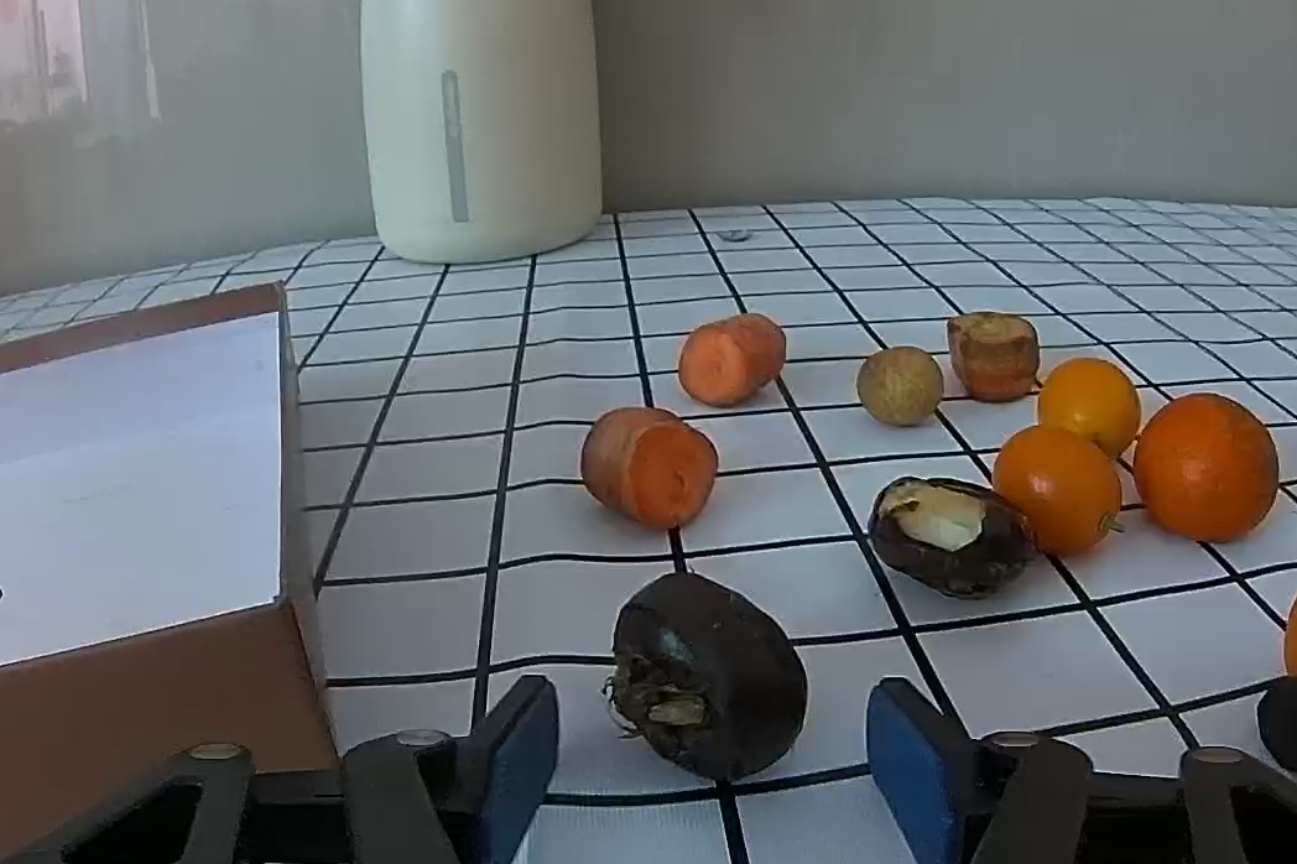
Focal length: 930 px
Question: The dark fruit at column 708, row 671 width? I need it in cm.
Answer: 3.7 cm

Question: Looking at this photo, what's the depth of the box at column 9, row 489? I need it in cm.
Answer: 25.6 cm

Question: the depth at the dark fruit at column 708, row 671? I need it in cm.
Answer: 14.9 cm

